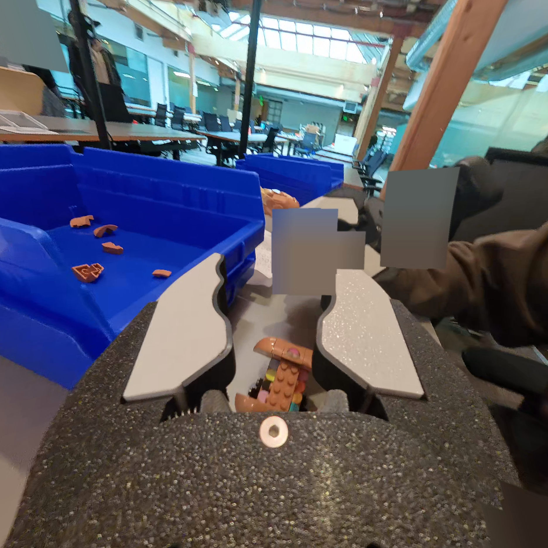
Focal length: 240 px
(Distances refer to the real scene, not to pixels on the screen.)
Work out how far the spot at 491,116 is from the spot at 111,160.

About 4463 millimeters.

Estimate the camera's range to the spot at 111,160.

About 305 millimeters.

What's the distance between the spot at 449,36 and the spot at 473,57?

About 161 millimeters.

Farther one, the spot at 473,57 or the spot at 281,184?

The spot at 473,57.

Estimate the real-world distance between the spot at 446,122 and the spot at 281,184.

About 1222 millimeters.

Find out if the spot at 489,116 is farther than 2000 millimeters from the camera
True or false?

True.

